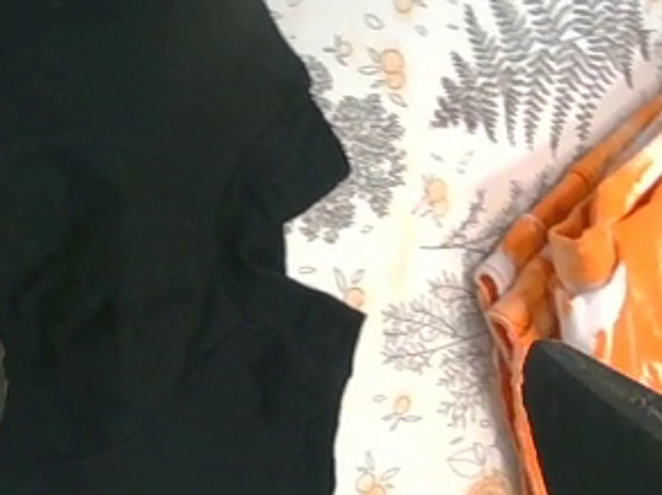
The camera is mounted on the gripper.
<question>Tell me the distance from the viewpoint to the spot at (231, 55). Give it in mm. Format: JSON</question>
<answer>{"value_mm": 307}</answer>
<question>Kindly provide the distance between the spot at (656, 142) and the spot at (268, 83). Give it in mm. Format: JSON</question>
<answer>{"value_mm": 199}</answer>
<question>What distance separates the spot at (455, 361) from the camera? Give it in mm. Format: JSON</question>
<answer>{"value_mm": 408}</answer>
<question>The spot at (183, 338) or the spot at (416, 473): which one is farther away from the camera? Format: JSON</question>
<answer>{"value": "spot at (416, 473)"}</answer>
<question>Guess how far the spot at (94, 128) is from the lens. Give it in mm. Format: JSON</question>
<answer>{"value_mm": 276}</answer>
